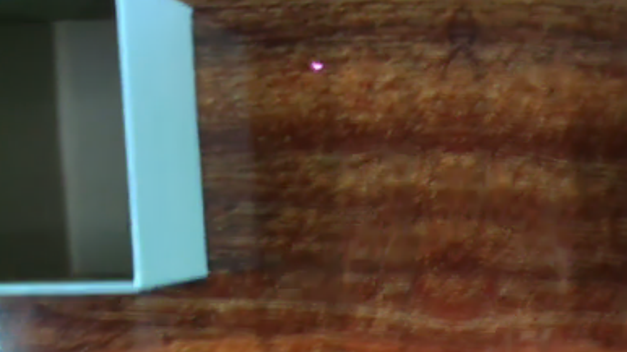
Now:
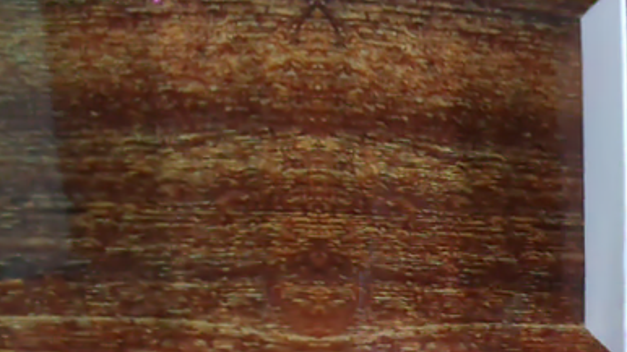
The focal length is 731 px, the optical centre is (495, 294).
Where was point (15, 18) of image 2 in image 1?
[233, 66]
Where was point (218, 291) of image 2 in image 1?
[377, 281]
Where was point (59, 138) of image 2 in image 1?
[260, 159]
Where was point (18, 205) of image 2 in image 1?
[228, 211]
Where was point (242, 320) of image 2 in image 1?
[394, 306]
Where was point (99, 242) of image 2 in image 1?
[287, 241]
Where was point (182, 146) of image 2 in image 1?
[353, 164]
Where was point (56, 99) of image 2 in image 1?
[259, 127]
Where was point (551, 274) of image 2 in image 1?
out of view
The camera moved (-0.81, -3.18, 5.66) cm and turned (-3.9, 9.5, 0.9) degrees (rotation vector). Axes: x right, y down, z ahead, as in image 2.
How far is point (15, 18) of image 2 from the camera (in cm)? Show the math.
In image 1: (233, 66)
Lens distortion: small
Corrected for the turn = (233, 66) rotated by (3.9, -9.5, -0.9) degrees = (73, -5)
Shift in x = 73 - 15 = 58 px
Pixels from centre = 73 - 495 = -422 px
Depth = (focal length * move right - pixels from centre * move ahead) / shift = (731 * (-0.81) - (-422) * 5.66) / 58 = (-592.11 - (-2388.52)) / 58 = 1796.41 / 58 = 31.0 cm
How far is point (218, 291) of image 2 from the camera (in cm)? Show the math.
In image 1: (377, 281)
Lens distortion: small
Corrected for the turn = (377, 281) rotated by (3.9, -9.5, -0.9) degrees = (247, 232)
Shift in y = 232 - 291 = -59 px
Pixels from centre = 232 - 294 = -62 px
Depth = (focal length * move down - pixels from centre * move ahead) / shift = (731 * (-3.18) - (-62) * 5.66) / (-59) = (-2324.58 - (-350.92)) / (-59) = -1973.66 / (-59) = 33.5 cm
